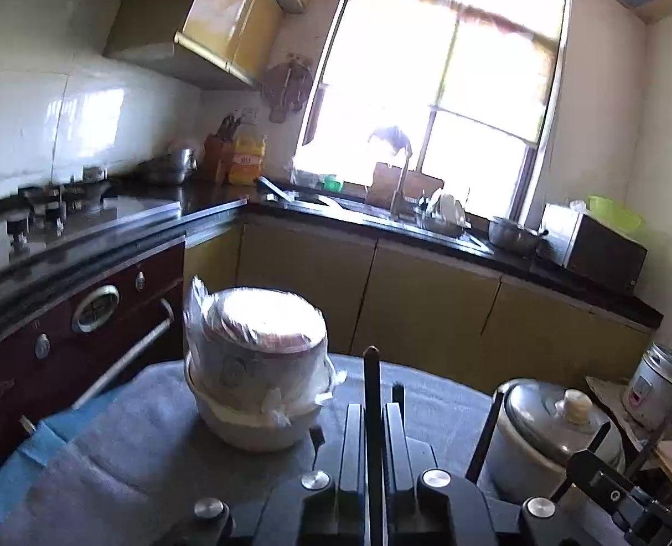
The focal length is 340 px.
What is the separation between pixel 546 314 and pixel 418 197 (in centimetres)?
74.5

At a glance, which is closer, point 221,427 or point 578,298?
point 221,427

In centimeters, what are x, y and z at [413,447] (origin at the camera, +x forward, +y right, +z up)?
(9.0, 2.3, -5.1)

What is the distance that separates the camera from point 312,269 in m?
1.068

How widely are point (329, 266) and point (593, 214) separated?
1.107 m

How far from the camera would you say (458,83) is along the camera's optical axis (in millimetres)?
1399

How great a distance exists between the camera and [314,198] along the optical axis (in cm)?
128.1

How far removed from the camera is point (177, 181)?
1.205 meters

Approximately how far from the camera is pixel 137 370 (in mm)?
530

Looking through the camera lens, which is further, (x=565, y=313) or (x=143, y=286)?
(x=565, y=313)

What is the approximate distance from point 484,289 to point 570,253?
1.566ft

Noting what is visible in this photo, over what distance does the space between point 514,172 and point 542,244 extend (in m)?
0.420

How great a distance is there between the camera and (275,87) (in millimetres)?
1416

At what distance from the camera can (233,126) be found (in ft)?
4.517

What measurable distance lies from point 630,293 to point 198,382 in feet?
5.486

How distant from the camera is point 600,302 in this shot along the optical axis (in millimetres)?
980

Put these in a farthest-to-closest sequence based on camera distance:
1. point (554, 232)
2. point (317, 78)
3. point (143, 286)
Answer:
point (317, 78) → point (554, 232) → point (143, 286)

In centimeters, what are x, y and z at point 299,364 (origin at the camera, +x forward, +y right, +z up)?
(32.8, -3.7, -9.0)

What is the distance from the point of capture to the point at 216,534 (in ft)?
0.180

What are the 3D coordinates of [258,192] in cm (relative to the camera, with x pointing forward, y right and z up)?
(125.9, -29.8, 31.3)

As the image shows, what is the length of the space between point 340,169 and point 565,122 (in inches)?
45.97

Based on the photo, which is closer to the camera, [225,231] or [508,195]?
[225,231]

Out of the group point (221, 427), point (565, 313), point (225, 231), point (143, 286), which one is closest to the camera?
point (221, 427)
